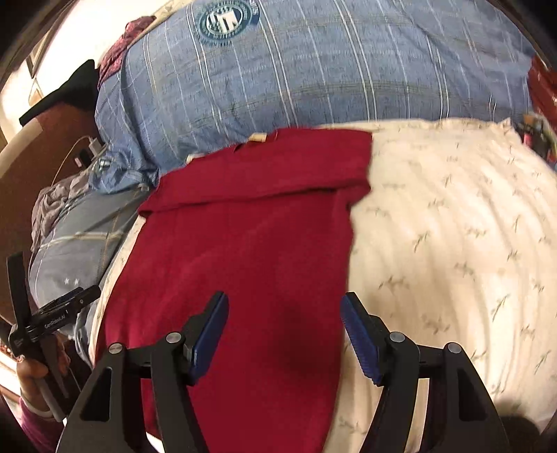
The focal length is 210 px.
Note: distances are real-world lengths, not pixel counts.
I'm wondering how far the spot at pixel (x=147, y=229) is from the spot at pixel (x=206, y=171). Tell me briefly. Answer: About 14.8 cm.
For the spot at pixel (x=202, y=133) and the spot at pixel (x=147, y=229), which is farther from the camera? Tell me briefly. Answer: The spot at pixel (x=202, y=133) is more distant.
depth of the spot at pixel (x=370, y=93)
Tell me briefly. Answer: Maybe 30.5 cm.
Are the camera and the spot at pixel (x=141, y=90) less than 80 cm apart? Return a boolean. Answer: true
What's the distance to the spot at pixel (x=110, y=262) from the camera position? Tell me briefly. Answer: Somewhere near 37.0 cm.
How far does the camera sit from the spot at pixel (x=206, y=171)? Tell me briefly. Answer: I'd say 33.4 cm.
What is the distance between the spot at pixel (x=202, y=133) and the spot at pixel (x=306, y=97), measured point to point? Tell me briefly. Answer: Somewhere around 23.8 cm.
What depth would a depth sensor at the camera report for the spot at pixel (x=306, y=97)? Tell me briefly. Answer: I'd estimate 33.9 cm.
